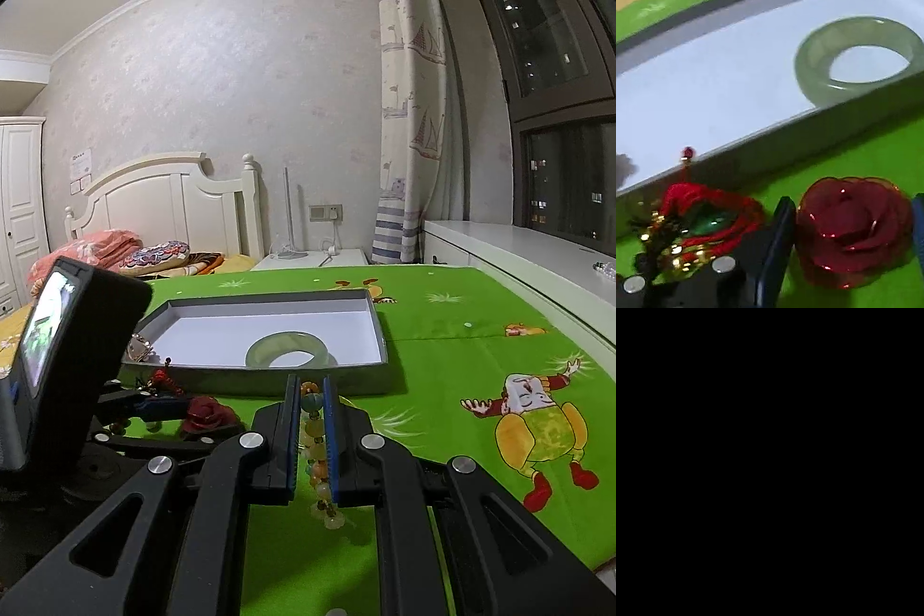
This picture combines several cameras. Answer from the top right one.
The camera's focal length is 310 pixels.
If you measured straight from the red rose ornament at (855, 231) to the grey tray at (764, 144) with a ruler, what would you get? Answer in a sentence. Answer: A string stretched from the red rose ornament at (855, 231) to the grey tray at (764, 144) would measure 5.3 cm.
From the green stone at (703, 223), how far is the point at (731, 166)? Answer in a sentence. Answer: Taking depth into account, the green stone at (703, 223) and the point at (731, 166) are 3.1 cm apart.
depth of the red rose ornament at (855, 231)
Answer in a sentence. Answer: From the lens, the red rose ornament at (855, 231) is about 10.1 cm away.
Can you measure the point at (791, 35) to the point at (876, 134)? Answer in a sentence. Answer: The point at (791, 35) and the point at (876, 134) are 11.4 cm apart.
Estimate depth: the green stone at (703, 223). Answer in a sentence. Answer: The distance from the camera to the green stone at (703, 223) is 14.1 cm.
